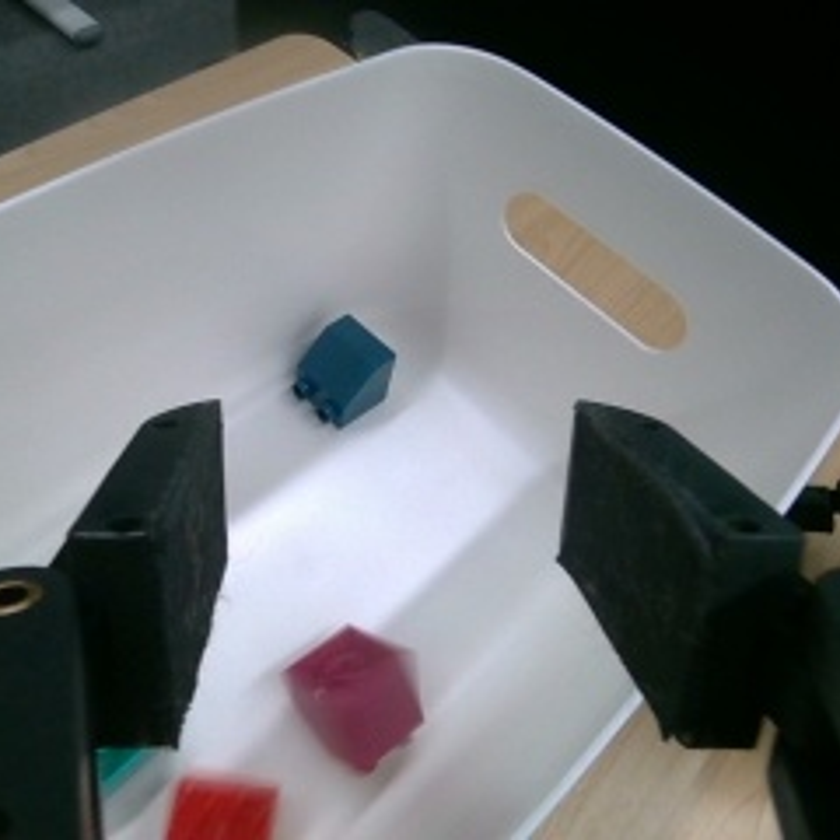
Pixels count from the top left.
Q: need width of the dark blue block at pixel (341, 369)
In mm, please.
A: My estimate is 40 mm.
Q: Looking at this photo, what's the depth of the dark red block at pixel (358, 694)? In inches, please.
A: 10.1 in or so.
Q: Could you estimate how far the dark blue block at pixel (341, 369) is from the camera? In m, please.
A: Maybe 0.329 m.
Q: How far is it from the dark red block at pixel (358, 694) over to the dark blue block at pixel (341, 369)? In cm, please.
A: approx 13.6 cm
